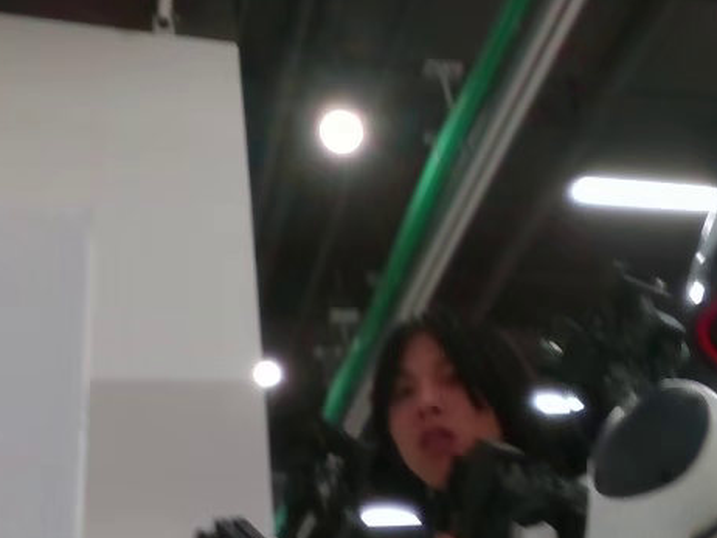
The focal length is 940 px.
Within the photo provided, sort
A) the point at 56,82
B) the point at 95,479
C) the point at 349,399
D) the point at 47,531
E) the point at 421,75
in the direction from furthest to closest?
the point at 349,399 > the point at 421,75 > the point at 56,82 > the point at 95,479 > the point at 47,531

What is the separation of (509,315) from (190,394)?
3542 millimetres

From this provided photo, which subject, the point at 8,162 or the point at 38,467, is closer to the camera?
the point at 38,467

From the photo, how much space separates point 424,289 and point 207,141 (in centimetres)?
215.5

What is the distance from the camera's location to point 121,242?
2.186 m

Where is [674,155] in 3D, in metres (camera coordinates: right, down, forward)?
(1.496, -0.537, 4.486)

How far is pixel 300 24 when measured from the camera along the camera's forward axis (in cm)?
370.6

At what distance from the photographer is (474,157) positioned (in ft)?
12.213

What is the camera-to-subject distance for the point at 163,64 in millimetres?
2535

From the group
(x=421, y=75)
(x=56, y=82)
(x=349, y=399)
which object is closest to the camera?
(x=56, y=82)

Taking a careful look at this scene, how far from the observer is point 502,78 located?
137.41 inches

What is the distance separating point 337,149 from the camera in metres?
4.035

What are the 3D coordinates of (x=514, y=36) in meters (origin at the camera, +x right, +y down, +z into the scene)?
(0.555, -0.830, 3.385)

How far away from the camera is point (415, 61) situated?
3.957m

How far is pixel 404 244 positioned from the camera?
14.364 feet

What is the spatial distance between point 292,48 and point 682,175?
2.062 meters

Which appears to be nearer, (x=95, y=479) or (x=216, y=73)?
(x=95, y=479)

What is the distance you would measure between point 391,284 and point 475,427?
132.84 inches

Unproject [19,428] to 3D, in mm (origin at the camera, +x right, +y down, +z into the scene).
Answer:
(-300, 142, 847)

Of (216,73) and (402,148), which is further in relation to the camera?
(402,148)

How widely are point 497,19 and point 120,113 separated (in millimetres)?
1584

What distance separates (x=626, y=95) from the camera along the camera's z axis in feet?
13.523

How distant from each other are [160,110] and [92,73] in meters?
0.193
